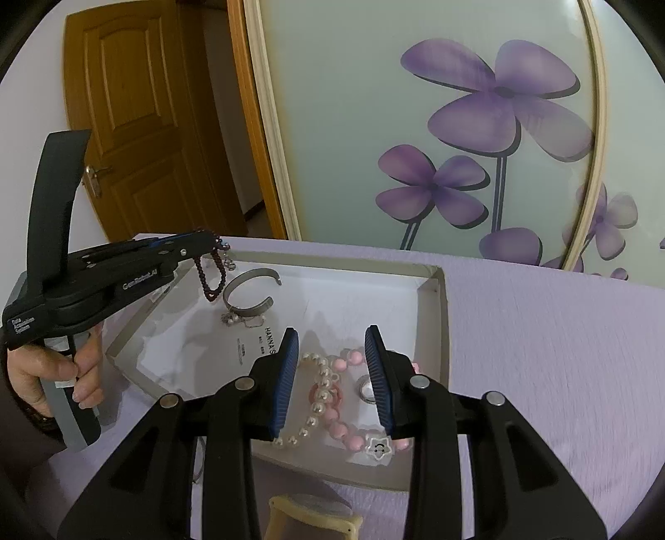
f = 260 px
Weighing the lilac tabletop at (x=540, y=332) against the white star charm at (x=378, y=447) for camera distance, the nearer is the white star charm.
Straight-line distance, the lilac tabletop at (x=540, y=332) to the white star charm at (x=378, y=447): 17.8 centimeters.
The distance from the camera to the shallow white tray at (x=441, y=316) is 19.2 centimeters.
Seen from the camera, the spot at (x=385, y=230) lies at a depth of 66.5 centimeters.
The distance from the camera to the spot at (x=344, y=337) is 20.9 centimeters.
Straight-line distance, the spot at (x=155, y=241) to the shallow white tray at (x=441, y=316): 23.7 centimeters.
